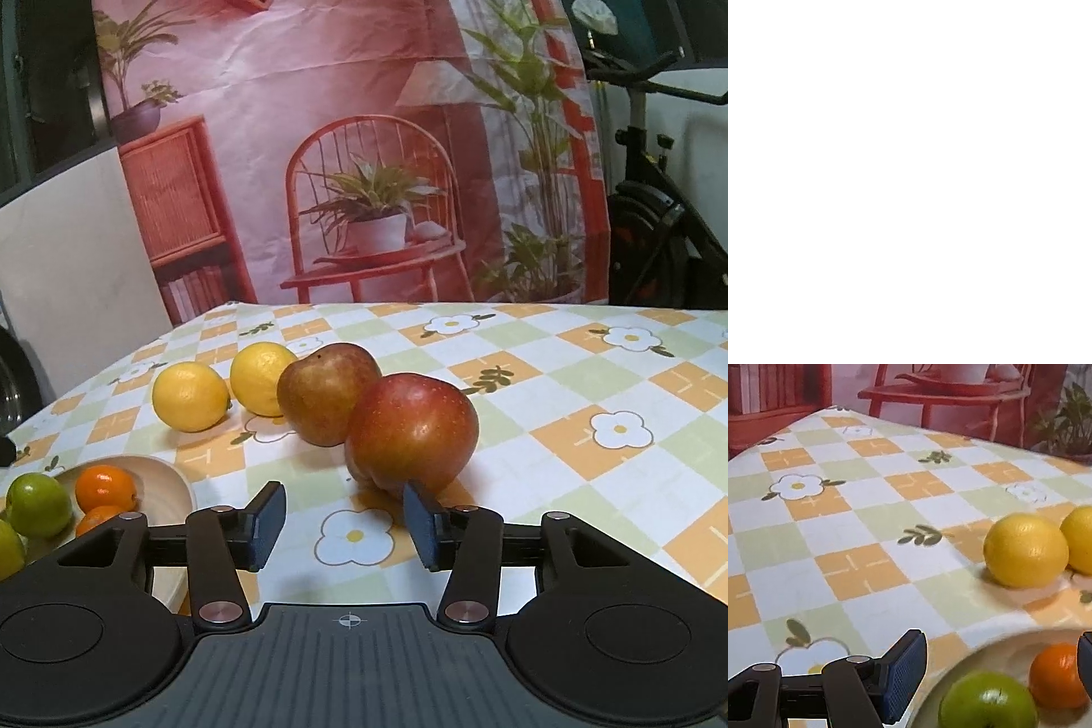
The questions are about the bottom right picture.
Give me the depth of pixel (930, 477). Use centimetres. 45.8 centimetres
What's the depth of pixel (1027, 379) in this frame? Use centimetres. 100.2 centimetres
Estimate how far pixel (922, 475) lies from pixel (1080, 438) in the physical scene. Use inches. 35.9 inches
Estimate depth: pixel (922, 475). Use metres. 0.460 metres
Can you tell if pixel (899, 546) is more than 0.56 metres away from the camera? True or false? false
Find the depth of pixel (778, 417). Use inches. 31.3 inches
